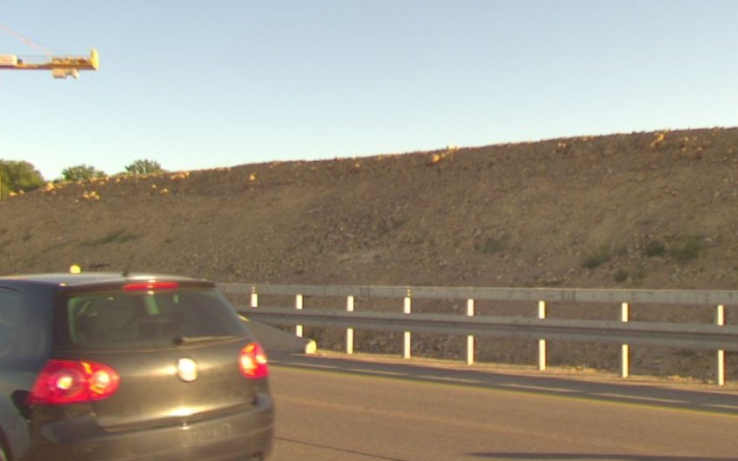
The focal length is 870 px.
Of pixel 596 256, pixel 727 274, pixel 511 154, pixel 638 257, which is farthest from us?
pixel 511 154

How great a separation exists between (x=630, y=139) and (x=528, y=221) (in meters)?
4.06

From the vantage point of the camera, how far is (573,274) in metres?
18.3

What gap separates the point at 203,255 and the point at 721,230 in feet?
52.8

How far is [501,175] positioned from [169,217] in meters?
14.1

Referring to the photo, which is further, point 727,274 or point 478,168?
point 478,168

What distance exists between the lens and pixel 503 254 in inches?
806

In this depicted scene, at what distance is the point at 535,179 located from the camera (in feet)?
75.9

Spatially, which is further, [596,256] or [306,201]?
[306,201]

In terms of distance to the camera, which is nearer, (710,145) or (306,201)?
(710,145)

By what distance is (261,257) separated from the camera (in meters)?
25.9

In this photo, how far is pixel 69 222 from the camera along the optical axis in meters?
36.9

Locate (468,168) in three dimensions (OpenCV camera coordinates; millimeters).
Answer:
(2961, -1763, 25532)

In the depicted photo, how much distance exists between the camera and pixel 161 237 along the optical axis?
31081mm

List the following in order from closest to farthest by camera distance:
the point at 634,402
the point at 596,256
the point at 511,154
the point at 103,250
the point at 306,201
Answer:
the point at 634,402 < the point at 596,256 < the point at 511,154 < the point at 306,201 < the point at 103,250

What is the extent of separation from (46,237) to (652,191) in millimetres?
25739

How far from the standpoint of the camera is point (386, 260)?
2255cm

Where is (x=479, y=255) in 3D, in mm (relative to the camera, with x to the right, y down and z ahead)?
(2708, 583, 21006)

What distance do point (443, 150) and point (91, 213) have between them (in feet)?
54.8

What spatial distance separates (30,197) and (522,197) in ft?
101

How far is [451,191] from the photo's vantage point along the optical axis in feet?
81.0

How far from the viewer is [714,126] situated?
22027 mm

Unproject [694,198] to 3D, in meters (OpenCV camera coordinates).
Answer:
(7.27, -0.69, 19.14)
